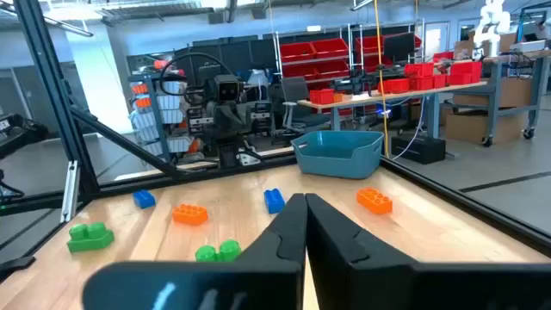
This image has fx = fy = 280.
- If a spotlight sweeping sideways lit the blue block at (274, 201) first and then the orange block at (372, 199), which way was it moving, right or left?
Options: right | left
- right
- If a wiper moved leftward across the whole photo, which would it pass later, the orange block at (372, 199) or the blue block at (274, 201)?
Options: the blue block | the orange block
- the blue block
